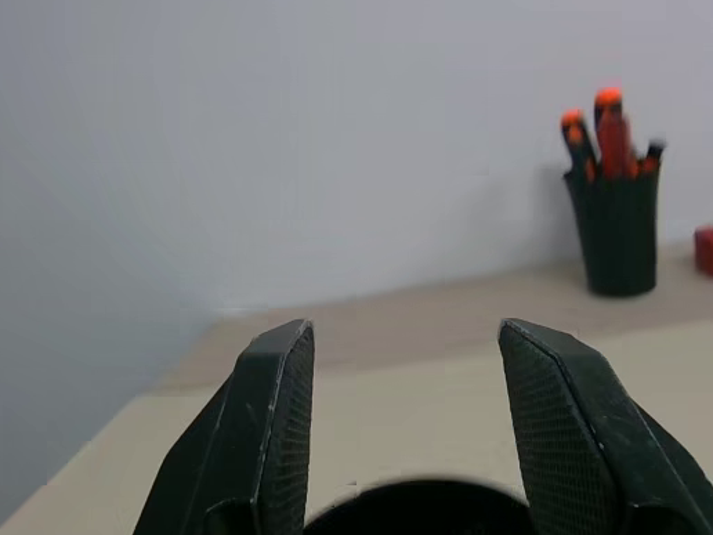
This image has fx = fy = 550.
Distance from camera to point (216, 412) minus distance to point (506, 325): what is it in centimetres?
-3.2 centimetres
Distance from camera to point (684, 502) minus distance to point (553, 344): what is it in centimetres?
-2.3 centimetres
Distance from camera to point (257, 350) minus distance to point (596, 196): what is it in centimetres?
-40.5 centimetres
